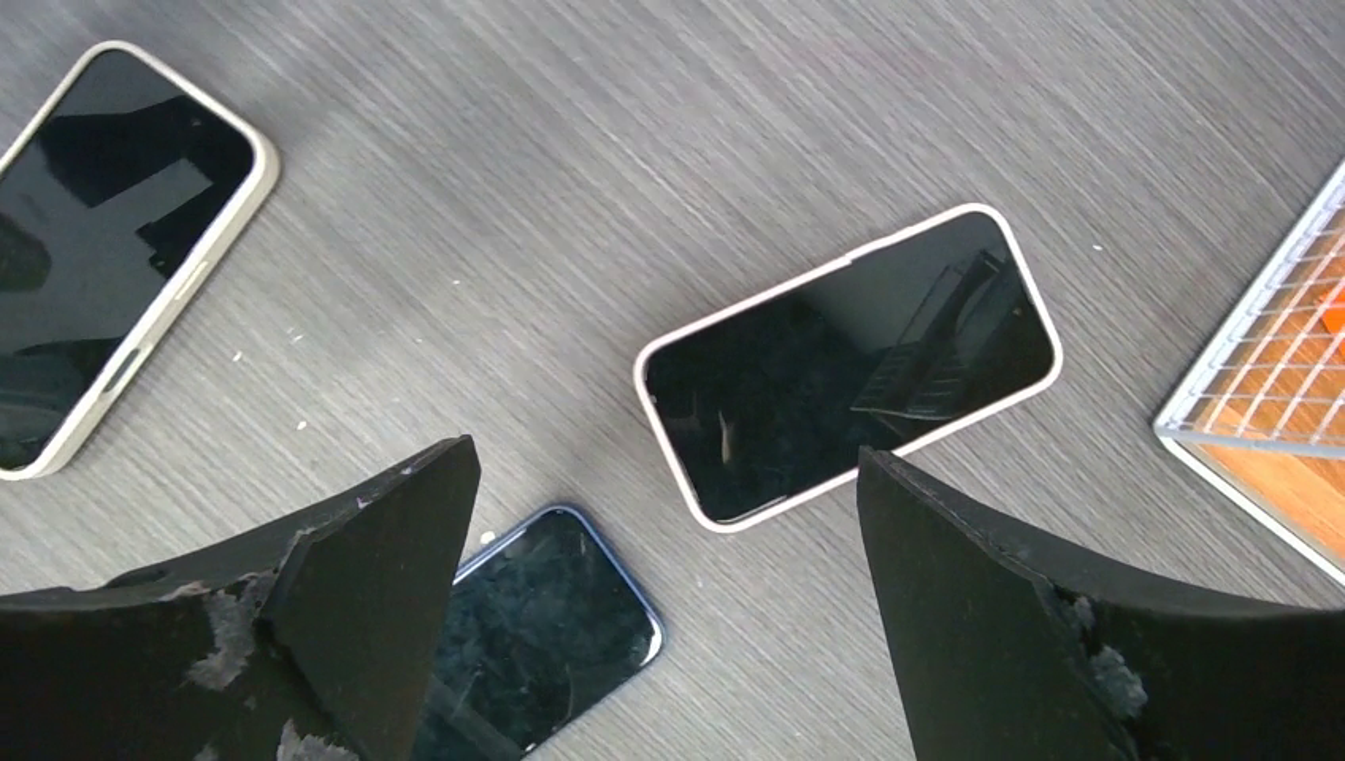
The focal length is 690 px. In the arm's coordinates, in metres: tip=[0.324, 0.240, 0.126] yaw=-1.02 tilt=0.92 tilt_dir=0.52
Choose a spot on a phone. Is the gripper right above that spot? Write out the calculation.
Phone: pixel (137, 167)
Spot straight below the gripper: (656, 440)
Gap right in the picture ≈ -0.186 m
Gap up in the picture ≈ 0.097 m
Picture right, in the arm's axes = (cos(yaw), sin(yaw)) = (cos(-1.02), sin(-1.02)) = (0.523, -0.852)
Picture up, in the arm's axes = (-sin(yaw), cos(yaw)) = (0.852, 0.523)
Move = gap right × picture right + gap up × picture up = -0.186 × (0.523, -0.852) + 0.097 × (0.852, 0.523) = (-0.015, 0.209) m
New position = tip + move = (0.324, 0.240) + (-0.015, 0.209) = (0.309, 0.449) m
Length of the move = √((-0.015)² + 0.209²) = 0.210 m
Lined up (within 0.02 m)? 0.210 ≥ 0.02, so no
